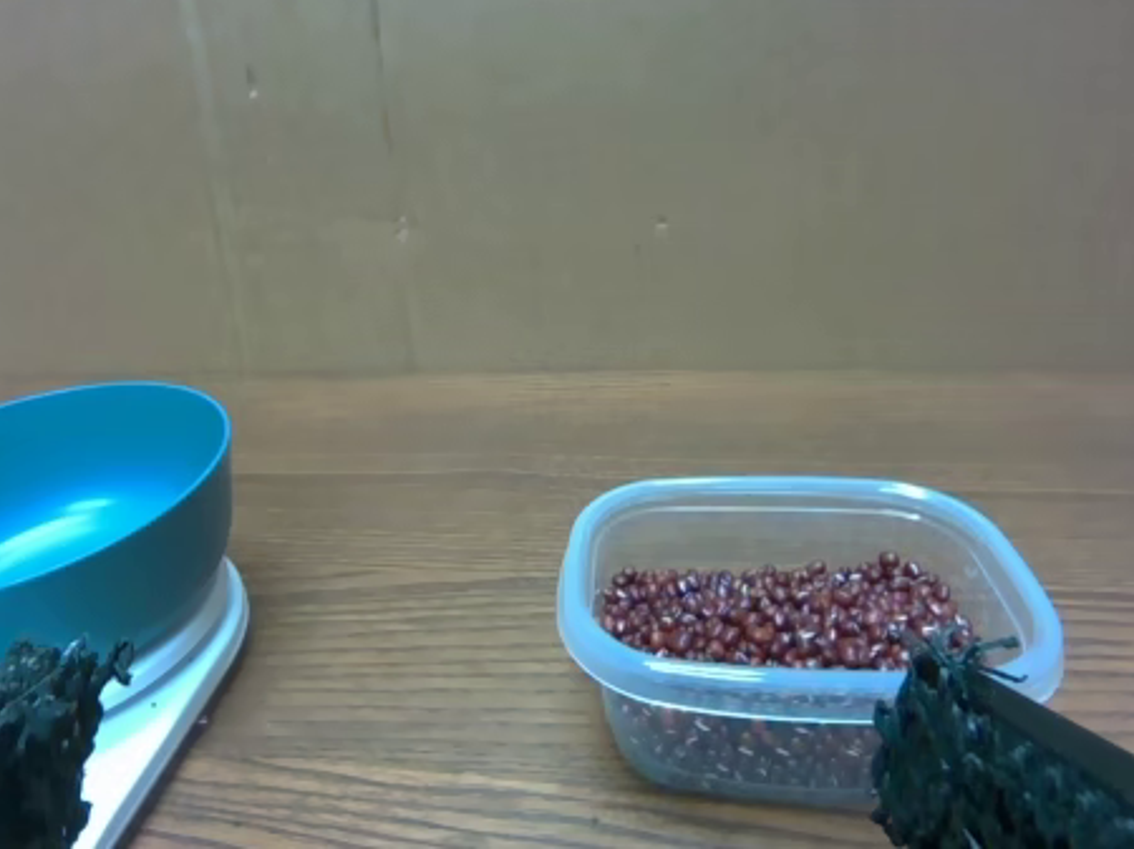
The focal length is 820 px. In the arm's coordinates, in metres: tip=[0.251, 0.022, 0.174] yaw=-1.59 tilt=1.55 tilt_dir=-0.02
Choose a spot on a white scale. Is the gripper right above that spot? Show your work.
White scale: at (152, 706)
Going straight down, the gripper lands: below the image
Gap right in the image ≈ -0.151 m
Gap up in the image ≈ 0.164 m
Image right, in the arm's axes = (cos(yaw), sin(yaw)) = (cos(-1.59), sin(-1.59)) = (-0.019, -1.000)
Image up, in the arm's axes = (-sin(yaw), cos(yaw)) = (1.000, -0.019)
Move = gap right * image right + gap up * image up = -0.151 * (-0.019, -1.000) + 0.164 * (1.000, -0.019) = (0.167, 0.148) m
Goal = tip + move = (0.251, 0.022) + (0.167, 0.148) = (0.418, 0.170) m
Distance to move = sqrt(0.167^2 + 0.148^2) = 0.223 m
Lined up (within 0.02 m)? 0.223 >= 0.02, so no
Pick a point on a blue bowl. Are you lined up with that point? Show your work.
Blue bowl: at (31, 525)
Going straight down, the gripper lands: below the image
Gap right in the image ≈ -0.242 m
Gap up in the image ≈ 0.257 m
Image right, in the arm's axes = (cos(yaw), sin(yaw)) = (cos(-1.59), sin(-1.59)) = (-0.019, -1.000)
Image up, in the arm's axes = (-sin(yaw), cos(yaw)) = (1.000, -0.019)
Move = gap right * image right + gap up * image up = -0.242 * (-0.019, -1.000) + 0.257 * (1.000, -0.019) = (0.262, 0.237) m
Goal = tip + move = (0.251, 0.022) + (0.262, 0.237) = (0.513, 0.259) m
Distance to move = sqrt(0.262^2 + 0.237^2) = 0.353 m
Lined up (within 0.02 m)? 0.353 >= 0.02, so no
